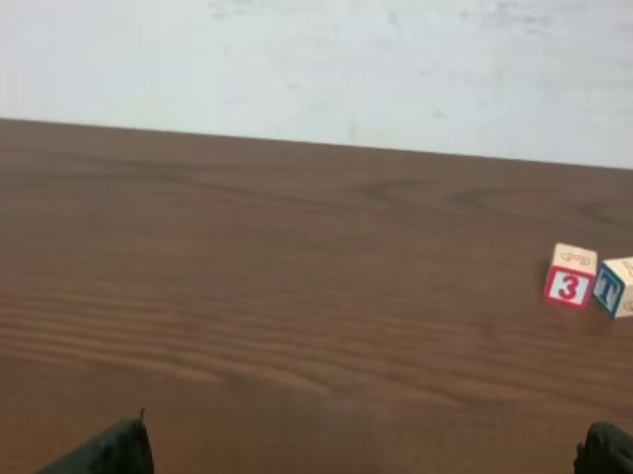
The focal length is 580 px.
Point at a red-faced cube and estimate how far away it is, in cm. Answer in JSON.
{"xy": [571, 259], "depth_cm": 39.4}
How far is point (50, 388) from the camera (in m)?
0.316
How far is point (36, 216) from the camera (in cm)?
46.5
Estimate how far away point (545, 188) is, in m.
0.551
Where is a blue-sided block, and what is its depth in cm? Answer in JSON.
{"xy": [607, 285], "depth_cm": 39.0}
